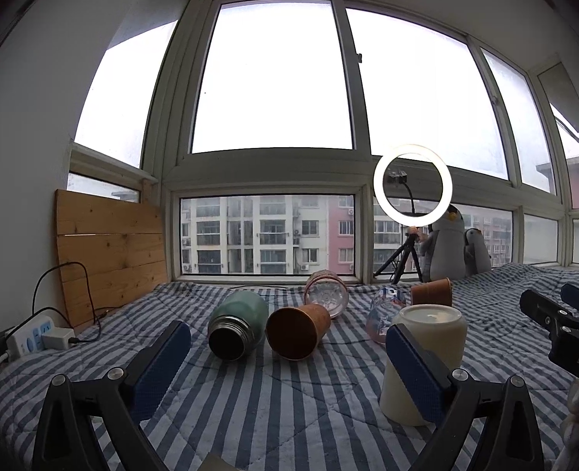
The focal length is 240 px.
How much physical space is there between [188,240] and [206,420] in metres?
0.75

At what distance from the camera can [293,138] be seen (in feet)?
2.61

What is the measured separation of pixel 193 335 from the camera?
0.34 meters

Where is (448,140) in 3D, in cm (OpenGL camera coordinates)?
(70.6, 43.7, -83.2)

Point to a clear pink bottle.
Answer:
(326, 294)

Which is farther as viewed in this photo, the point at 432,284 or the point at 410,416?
the point at 432,284

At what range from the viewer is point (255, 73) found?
0.79 meters

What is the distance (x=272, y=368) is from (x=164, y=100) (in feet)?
3.15

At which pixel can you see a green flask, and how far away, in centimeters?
[237,325], 26.7 centimeters

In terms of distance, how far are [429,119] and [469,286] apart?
712 millimetres

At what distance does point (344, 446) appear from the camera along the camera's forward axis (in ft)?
0.41

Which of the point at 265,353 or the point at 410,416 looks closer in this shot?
the point at 410,416

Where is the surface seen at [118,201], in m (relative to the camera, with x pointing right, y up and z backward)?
(-0.450, 0.099, -0.510)

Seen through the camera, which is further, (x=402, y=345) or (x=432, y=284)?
(x=432, y=284)

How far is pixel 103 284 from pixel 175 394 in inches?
15.70

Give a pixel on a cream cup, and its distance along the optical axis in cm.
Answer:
(445, 342), 13.7 cm

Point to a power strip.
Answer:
[32,335]

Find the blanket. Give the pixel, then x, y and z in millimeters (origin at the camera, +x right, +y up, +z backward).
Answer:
(287, 399), at (-1, -158, -192)

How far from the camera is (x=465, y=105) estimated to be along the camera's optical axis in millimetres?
829

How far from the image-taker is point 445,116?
829 mm

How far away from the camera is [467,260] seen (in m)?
0.72

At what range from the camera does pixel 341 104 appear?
2.608ft

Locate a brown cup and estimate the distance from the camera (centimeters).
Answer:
(297,331), 31.5 centimeters
